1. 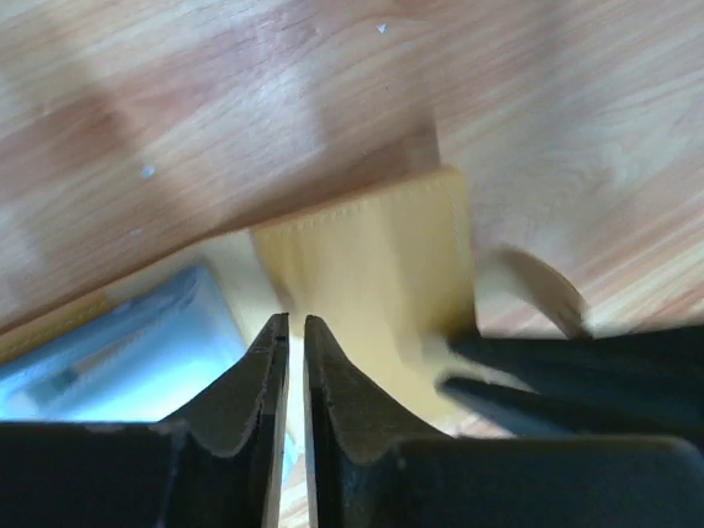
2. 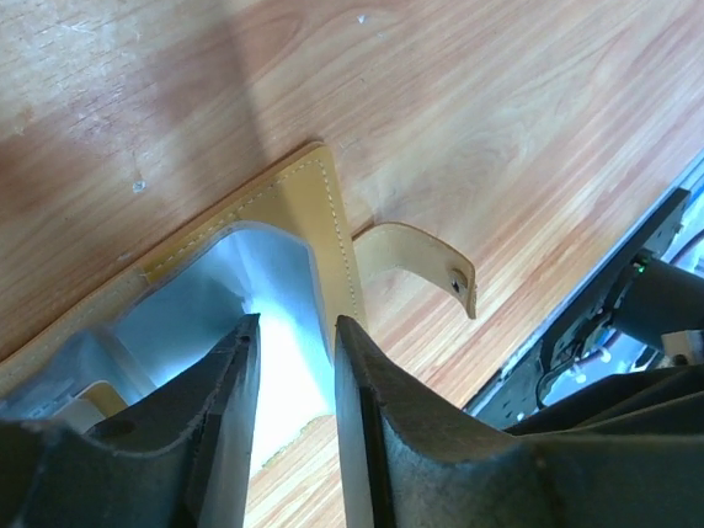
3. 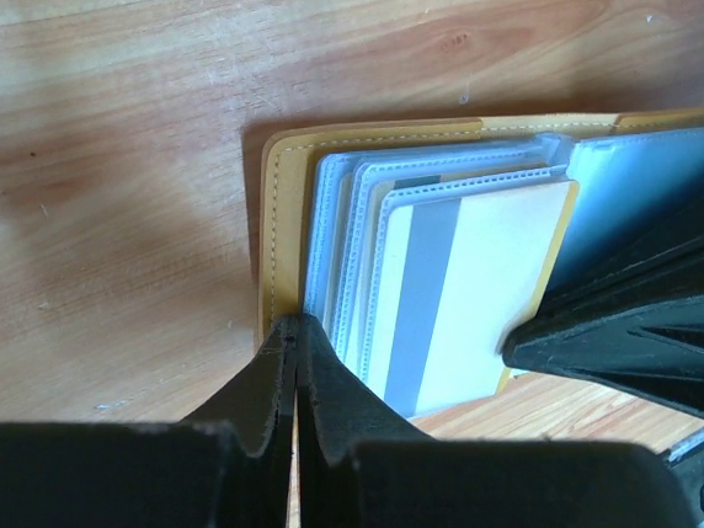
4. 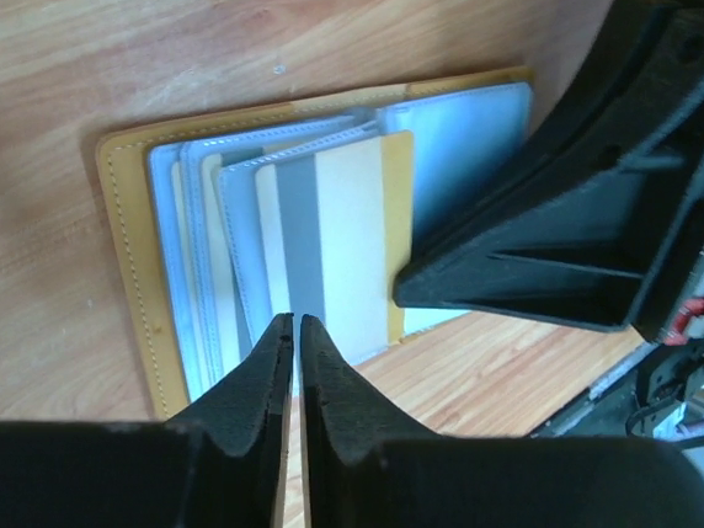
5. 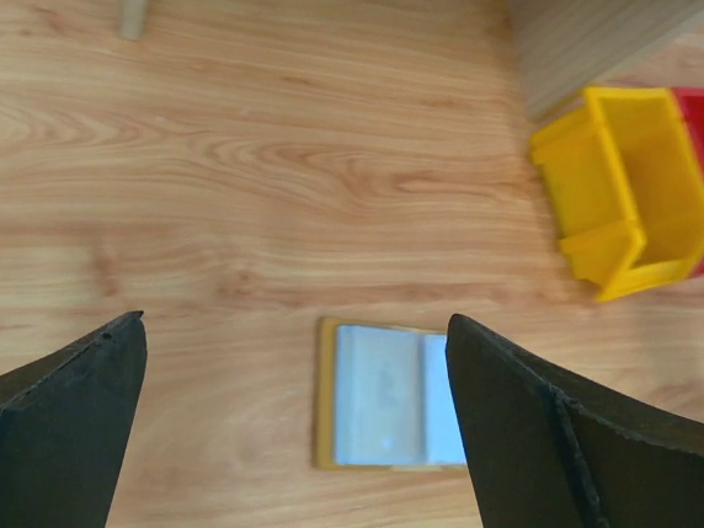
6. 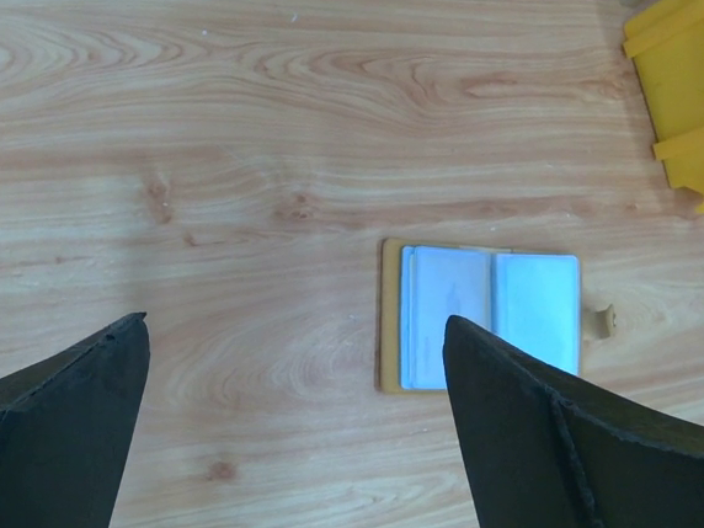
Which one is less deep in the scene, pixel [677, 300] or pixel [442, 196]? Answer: pixel [442, 196]
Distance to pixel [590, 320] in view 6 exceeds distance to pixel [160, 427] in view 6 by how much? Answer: roughly 4.6 in
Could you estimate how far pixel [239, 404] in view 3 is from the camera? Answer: roughly 3.3 in
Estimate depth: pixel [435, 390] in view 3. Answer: roughly 6.7 in
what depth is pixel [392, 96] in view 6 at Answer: roughly 15.1 in
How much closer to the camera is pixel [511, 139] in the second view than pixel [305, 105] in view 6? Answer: 5.6 in
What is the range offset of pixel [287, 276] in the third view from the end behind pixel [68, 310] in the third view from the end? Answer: roughly 0.9 in
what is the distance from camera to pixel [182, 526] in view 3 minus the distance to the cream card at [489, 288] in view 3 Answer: roughly -4.9 in
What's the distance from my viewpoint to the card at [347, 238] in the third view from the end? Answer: roughly 6.9 in
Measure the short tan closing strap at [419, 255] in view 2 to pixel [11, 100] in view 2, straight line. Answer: roughly 4.9 in
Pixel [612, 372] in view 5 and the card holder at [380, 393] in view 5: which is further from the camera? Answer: pixel [612, 372] in view 5
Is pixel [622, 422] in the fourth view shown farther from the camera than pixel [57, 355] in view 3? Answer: yep
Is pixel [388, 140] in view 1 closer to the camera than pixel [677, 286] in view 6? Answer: yep
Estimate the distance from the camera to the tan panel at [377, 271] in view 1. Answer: roughly 6.2 in
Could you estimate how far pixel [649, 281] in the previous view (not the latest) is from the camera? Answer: roughly 20.1 in
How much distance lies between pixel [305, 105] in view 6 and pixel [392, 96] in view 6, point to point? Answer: roughly 2.6 in
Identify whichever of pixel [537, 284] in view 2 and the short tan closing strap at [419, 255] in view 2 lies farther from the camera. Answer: pixel [537, 284] in view 2
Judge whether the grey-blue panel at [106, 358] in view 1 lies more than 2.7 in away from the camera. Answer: yep
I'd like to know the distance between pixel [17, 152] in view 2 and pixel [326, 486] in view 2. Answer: roughly 8.2 in
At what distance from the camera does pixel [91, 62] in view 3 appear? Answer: roughly 3.9 in
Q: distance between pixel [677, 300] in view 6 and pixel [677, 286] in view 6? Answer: roughly 0.5 in
